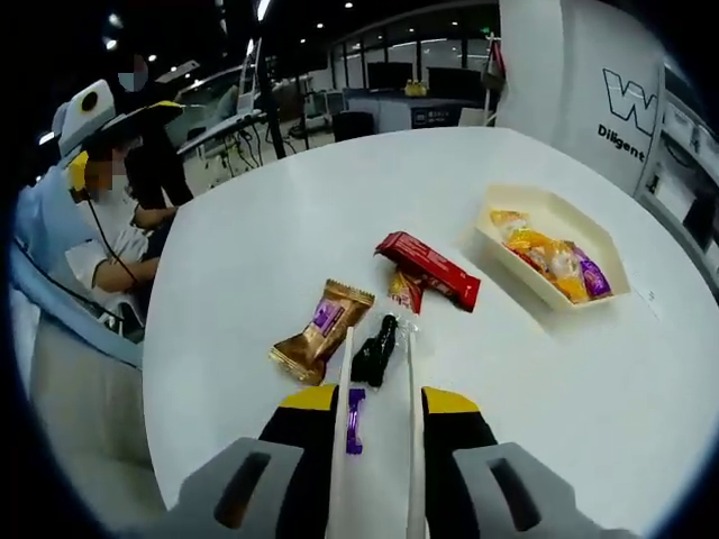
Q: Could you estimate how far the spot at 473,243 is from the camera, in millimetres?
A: Roughly 241 millimetres.
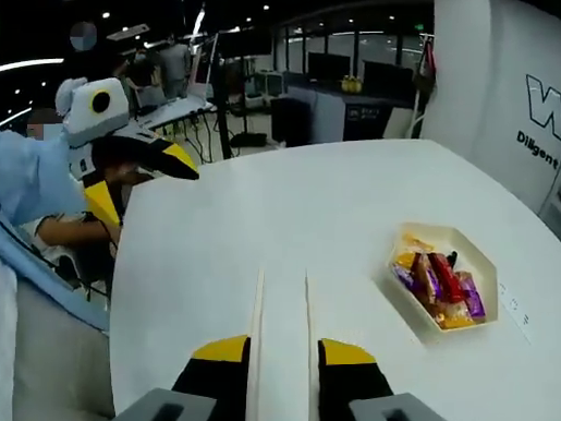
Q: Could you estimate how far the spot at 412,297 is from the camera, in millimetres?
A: Roughly 231 millimetres.
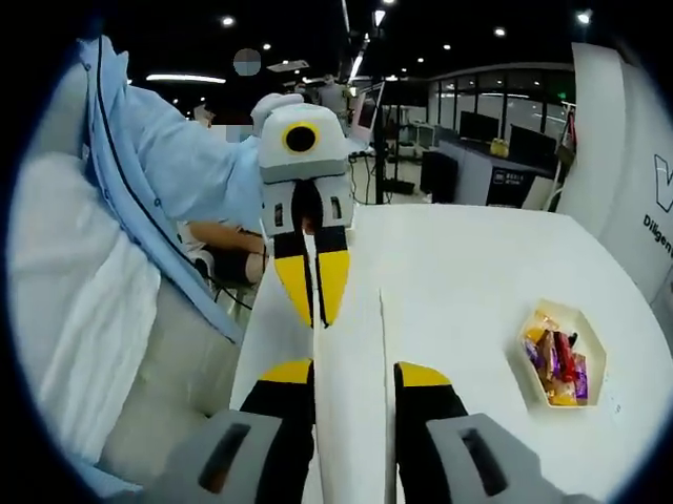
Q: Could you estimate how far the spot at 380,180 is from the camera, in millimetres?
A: Roughly 911 millimetres.
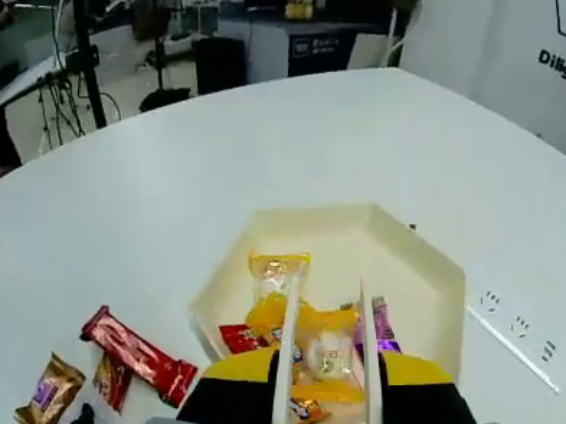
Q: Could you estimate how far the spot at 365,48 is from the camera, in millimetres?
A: Roughly 2076 millimetres.
